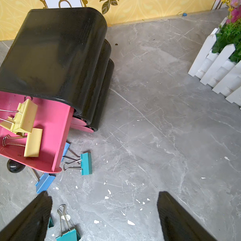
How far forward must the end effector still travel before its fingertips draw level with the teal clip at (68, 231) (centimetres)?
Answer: Roughly 11.4 centimetres.
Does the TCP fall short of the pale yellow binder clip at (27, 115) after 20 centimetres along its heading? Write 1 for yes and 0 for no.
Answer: 0
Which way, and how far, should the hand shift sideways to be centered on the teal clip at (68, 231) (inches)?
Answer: Estimate: 3.2 inches left.
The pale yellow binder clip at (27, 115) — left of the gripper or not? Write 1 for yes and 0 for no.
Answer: 1
